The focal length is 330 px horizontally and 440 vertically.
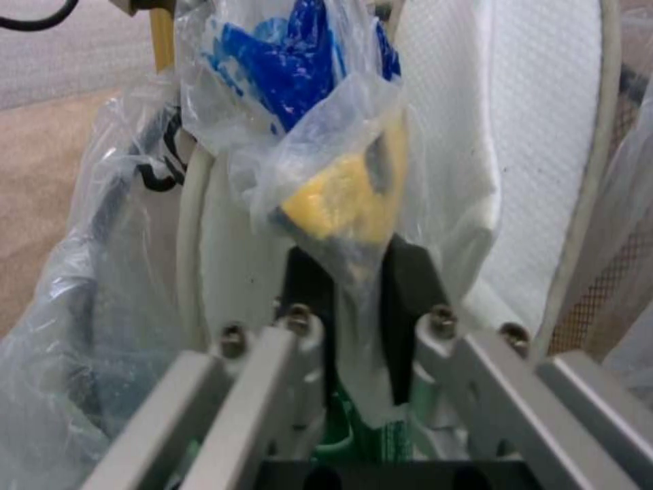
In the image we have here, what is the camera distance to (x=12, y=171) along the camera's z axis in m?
0.699

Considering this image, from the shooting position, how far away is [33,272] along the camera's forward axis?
0.551m

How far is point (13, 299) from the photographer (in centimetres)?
51.6

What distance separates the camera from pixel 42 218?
24.99 inches

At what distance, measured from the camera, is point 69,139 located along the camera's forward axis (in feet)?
2.635

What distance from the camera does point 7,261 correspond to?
55.7 cm

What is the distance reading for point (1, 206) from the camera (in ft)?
2.079

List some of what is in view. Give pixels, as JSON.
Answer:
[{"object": "clear plastic wrapper", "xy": [320, 116]}]
